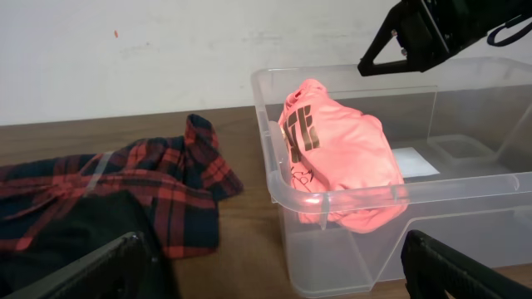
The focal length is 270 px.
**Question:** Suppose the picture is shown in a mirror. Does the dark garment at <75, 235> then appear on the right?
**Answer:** Yes

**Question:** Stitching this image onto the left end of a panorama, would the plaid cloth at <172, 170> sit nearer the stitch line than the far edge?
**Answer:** No

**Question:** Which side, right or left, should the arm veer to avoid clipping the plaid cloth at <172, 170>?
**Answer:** Right

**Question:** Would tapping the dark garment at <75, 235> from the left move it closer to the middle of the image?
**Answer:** Yes

